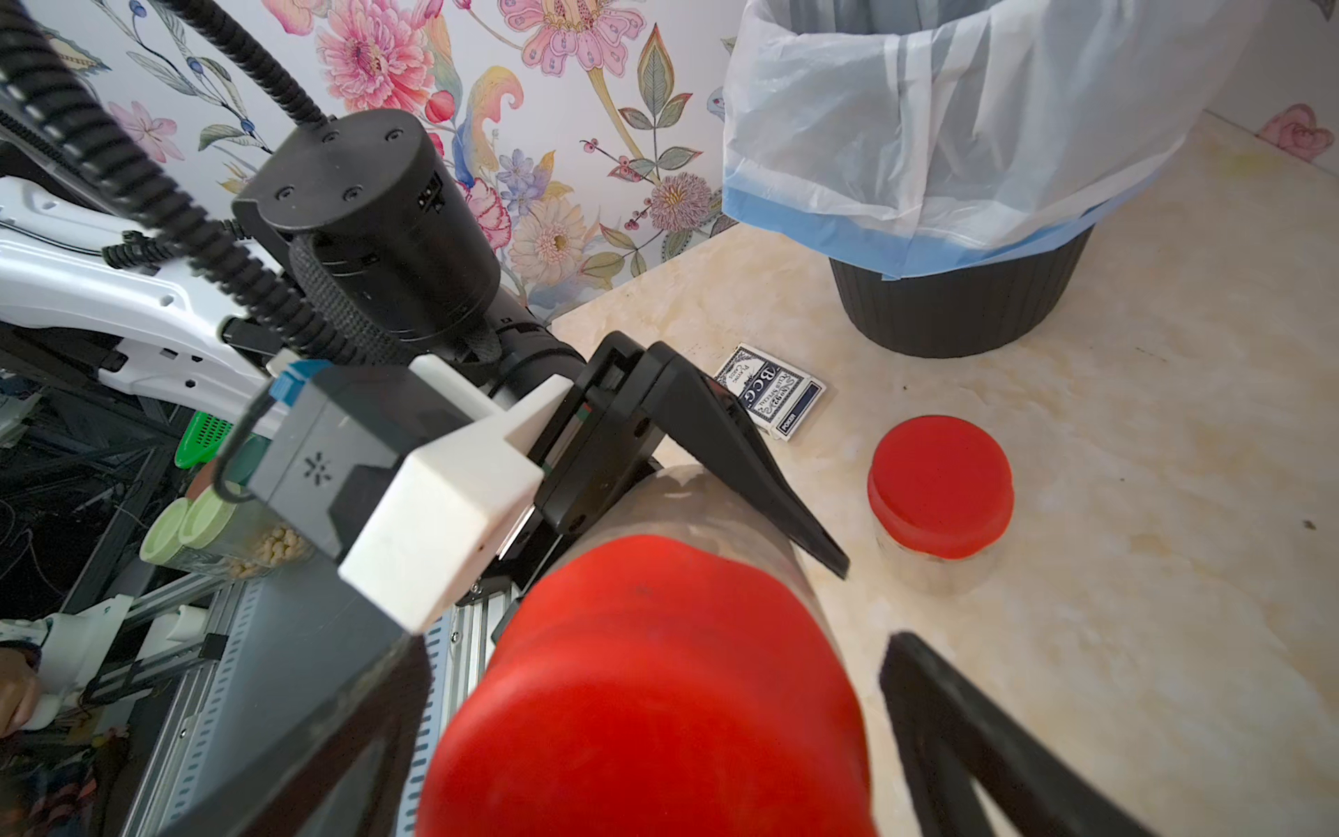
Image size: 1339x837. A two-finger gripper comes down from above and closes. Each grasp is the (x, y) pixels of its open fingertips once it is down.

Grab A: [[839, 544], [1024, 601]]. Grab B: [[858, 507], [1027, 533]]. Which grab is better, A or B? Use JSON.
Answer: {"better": "B", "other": "slips"}

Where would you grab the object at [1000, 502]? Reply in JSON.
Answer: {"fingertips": [[855, 487], [1034, 511]]}

